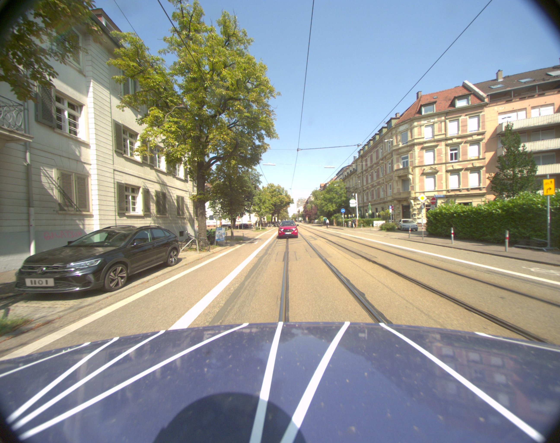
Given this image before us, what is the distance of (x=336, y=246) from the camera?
12.8 metres

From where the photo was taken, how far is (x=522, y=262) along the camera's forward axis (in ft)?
23.8

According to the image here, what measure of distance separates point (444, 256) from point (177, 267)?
11.4 m

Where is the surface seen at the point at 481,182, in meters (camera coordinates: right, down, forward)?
(25.81, -5.26, 25.27)

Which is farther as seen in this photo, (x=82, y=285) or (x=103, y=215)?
(x=103, y=215)

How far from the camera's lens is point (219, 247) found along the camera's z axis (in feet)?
43.6

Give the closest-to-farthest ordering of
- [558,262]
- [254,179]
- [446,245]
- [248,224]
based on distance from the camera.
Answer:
1. [558,262]
2. [446,245]
3. [254,179]
4. [248,224]

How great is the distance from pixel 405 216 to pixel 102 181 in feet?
112

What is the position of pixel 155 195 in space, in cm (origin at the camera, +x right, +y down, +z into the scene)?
(-867, -198, 1356)

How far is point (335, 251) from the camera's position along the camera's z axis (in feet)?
34.9

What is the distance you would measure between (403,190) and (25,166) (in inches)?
1424

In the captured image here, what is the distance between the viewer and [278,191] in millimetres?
55844

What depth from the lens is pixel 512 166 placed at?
19955 millimetres

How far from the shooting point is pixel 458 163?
26.1 metres

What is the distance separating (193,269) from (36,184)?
6.69m

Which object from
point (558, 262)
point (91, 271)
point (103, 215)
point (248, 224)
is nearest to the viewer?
point (91, 271)

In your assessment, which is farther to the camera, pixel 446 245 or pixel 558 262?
pixel 446 245

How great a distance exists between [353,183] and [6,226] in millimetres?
52978

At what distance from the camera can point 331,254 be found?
31.8ft

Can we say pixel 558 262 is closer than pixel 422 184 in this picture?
Yes

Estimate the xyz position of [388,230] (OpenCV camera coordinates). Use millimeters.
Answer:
(13125, 854, 23992)

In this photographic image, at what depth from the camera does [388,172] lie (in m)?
32.8

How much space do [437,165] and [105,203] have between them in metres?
35.4
